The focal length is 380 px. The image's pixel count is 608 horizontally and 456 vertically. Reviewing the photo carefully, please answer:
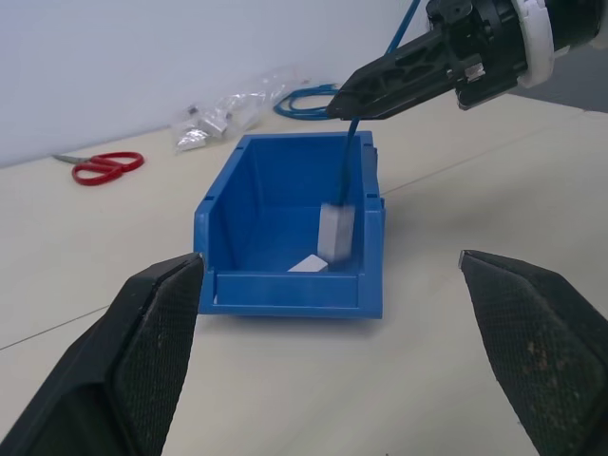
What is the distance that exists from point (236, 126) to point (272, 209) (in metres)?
0.256

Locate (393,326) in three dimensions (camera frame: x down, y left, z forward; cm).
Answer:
(6.4, -5.9, 24.8)

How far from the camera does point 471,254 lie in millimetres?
99

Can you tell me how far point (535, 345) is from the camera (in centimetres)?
7.0

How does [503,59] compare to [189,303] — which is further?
[503,59]

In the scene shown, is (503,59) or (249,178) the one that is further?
(249,178)

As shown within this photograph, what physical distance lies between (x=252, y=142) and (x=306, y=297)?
0.171 m

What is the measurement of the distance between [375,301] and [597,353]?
16.7cm

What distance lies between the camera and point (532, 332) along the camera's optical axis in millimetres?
71

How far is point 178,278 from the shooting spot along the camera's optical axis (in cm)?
8.3

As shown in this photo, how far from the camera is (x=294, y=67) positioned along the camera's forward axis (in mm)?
684

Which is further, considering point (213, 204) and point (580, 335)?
point (213, 204)

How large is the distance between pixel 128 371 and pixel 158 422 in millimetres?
16

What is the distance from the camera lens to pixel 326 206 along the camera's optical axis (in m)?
0.280

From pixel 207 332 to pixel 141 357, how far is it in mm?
207

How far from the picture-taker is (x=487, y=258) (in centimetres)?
9.1

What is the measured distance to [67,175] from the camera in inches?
20.21

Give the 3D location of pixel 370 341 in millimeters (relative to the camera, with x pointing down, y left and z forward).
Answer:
(72, -43, 240)

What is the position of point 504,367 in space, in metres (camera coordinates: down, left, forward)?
(0.030, -0.044, 0.081)

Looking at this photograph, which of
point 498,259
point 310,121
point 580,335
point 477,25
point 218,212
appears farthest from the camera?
point 310,121

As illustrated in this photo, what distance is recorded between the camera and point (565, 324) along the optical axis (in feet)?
0.207

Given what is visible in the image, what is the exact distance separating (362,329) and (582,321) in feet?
0.632

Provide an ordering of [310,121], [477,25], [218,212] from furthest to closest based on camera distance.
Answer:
[310,121] → [218,212] → [477,25]
